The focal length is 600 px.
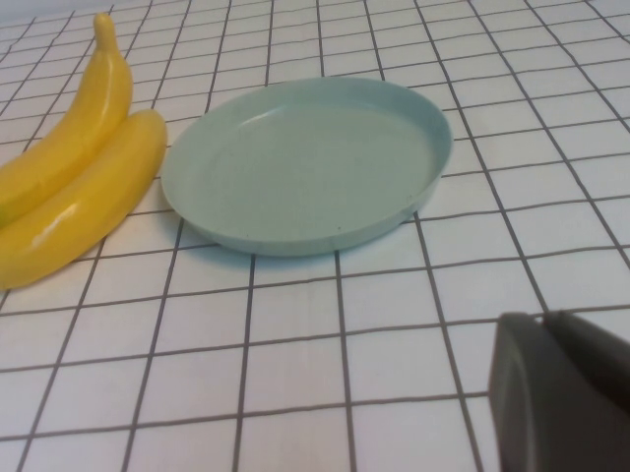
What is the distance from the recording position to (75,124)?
40.6 centimetres

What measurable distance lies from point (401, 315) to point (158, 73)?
375mm

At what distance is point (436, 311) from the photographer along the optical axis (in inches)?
11.64

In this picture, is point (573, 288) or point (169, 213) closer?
point (573, 288)

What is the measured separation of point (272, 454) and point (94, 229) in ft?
0.595

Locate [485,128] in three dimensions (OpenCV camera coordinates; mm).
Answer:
(119, -84, 415)

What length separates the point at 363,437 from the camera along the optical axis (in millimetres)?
249

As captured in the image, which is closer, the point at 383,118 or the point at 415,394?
the point at 415,394

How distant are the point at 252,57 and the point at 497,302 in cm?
36.3

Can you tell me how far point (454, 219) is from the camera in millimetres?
346

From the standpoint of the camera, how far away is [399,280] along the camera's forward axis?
315mm

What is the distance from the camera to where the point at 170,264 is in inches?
13.70

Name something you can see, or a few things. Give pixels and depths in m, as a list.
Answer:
- blue-green plate (306, 162): 0.406 m

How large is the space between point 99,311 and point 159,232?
6.7 centimetres

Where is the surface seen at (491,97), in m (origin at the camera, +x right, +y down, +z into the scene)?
(0.132, -0.112, 0.446)

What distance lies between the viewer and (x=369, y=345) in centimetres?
28.5

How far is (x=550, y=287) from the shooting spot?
298 mm

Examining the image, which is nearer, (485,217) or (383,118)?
(485,217)
